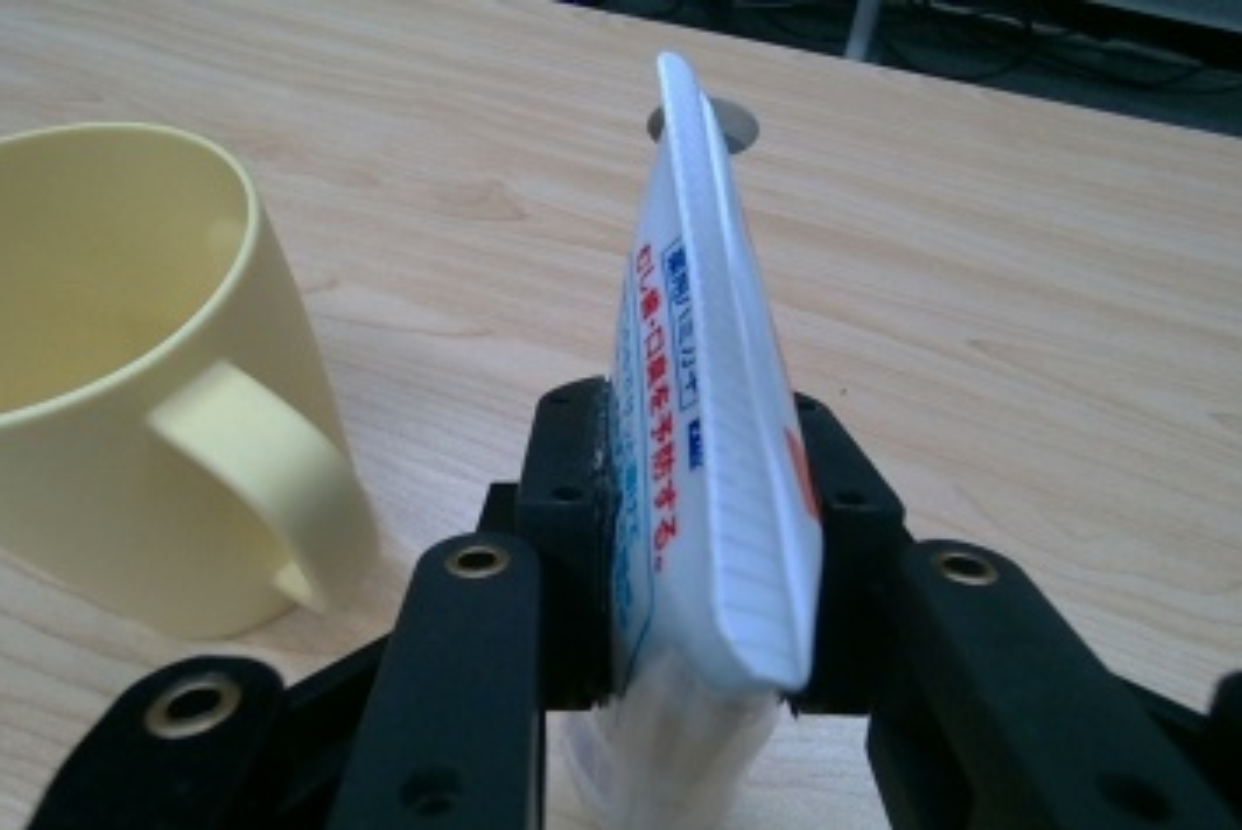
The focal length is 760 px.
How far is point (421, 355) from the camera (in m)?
0.259
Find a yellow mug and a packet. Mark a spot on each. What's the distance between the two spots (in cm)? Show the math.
Yellow mug: pixel (106, 425), depth ≈ 12.3 cm
Packet: pixel (715, 551), depth ≈ 6.3 cm
Offset across the image ≈ 9.2 cm
Depth offset = 12.3 − 6.3 = 6.0 cm
Total distance = √(offset across the image² + depth offset²) = √(9.2² + 6.0²) = 11.0 cm
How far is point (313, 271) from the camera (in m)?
0.284
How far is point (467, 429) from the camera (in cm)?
23.9
